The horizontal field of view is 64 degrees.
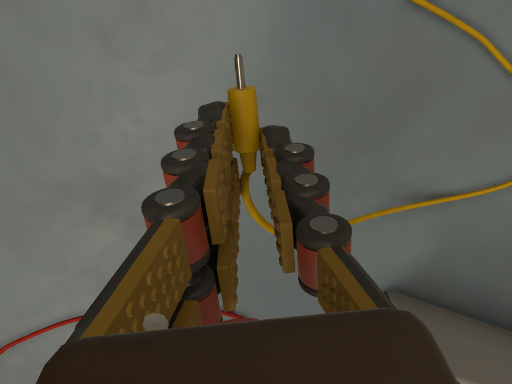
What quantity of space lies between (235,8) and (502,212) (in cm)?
27.1

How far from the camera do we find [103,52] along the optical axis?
0.899 feet

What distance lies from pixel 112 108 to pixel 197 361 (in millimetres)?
287

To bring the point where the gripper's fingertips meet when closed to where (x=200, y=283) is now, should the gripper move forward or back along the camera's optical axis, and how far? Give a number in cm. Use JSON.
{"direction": "back", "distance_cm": 5.6}

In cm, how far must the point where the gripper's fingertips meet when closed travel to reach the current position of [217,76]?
13.7

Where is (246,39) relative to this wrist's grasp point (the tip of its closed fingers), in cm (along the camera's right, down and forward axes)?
(-0.3, -9.1, 10.6)

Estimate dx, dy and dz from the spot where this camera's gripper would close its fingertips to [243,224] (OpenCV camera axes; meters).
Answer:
(-0.007, 0.038, 0.169)

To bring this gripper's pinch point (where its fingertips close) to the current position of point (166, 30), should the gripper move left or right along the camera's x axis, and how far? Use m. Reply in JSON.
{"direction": "left", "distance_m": 0.056}

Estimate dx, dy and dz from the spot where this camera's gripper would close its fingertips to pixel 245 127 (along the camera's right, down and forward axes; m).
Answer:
(-0.001, -0.016, 0.003)

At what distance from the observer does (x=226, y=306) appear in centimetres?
12.6

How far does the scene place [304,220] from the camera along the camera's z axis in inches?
4.40

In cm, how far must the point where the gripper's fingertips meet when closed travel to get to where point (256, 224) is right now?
17.4

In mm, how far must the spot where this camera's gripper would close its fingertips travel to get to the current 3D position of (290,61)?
141

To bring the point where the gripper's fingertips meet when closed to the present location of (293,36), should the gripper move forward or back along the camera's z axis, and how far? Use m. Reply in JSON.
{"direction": "forward", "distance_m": 0.106}

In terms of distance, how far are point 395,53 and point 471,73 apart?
59mm

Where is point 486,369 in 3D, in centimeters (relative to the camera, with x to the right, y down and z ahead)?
(18.2, 14.0, 32.4)

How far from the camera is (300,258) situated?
0.362 feet

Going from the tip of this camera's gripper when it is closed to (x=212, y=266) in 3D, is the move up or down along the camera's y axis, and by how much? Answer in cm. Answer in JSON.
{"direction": "down", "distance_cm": 3.4}

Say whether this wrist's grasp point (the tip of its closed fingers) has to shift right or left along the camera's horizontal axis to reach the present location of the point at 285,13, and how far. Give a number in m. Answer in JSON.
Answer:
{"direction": "right", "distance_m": 0.022}

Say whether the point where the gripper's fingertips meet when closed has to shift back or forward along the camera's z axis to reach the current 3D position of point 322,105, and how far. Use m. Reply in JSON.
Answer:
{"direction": "forward", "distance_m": 0.128}
